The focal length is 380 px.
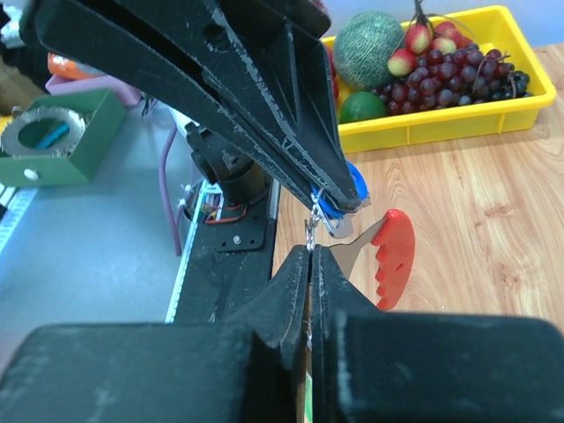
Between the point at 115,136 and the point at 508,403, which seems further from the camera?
the point at 115,136

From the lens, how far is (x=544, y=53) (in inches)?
22.83

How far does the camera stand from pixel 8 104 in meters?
2.600

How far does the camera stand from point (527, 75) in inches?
19.27

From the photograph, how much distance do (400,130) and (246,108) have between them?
1.396 feet

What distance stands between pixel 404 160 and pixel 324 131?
39.9 cm

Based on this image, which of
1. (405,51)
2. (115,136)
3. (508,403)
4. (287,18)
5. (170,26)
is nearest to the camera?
(508,403)

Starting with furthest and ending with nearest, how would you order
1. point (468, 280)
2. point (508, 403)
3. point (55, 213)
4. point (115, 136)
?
point (115, 136) > point (55, 213) > point (468, 280) > point (508, 403)

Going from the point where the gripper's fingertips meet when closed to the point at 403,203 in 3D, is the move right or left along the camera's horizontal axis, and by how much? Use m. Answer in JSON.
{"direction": "right", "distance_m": 0.155}

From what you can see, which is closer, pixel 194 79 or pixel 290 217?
pixel 194 79

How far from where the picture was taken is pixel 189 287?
50.0 centimetres

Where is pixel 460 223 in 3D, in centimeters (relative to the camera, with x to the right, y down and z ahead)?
(21.9, 1.5, 44.8)

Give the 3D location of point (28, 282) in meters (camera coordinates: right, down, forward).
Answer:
(-0.375, 0.105, 0.588)

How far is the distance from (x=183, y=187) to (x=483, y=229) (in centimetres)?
44.3

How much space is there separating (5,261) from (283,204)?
0.457m

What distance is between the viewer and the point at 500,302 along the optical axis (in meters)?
0.381

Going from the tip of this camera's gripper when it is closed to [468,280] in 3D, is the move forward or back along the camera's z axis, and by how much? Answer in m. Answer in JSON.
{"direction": "forward", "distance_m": 0.256}

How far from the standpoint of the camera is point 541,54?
0.580 m

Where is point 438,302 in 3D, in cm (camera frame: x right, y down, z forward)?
(17.1, 10.0, 40.1)

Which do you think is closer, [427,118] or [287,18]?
[287,18]

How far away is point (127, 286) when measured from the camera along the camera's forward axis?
0.530 m

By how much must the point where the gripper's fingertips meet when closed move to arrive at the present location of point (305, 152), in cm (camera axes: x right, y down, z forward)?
(0.3, -3.9, -0.8)

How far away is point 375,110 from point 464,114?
0.383 ft

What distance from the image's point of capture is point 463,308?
1.277 feet

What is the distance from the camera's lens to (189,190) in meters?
0.605

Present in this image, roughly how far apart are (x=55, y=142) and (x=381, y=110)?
654 millimetres

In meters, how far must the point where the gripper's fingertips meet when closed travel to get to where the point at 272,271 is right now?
0.341
